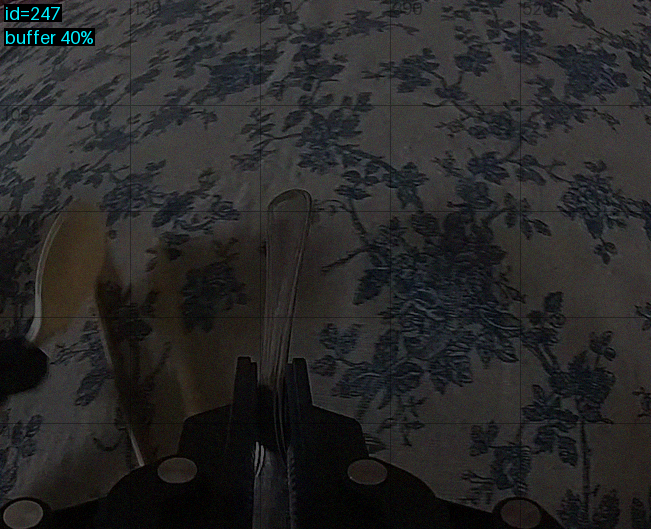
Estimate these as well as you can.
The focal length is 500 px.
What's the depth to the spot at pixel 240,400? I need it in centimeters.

10.0

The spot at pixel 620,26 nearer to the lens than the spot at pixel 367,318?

no

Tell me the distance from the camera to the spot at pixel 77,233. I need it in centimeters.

19.9

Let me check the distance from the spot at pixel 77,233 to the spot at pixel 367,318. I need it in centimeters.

13.1

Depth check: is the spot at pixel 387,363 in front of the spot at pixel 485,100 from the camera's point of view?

yes

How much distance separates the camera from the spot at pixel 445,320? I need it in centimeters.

17.4

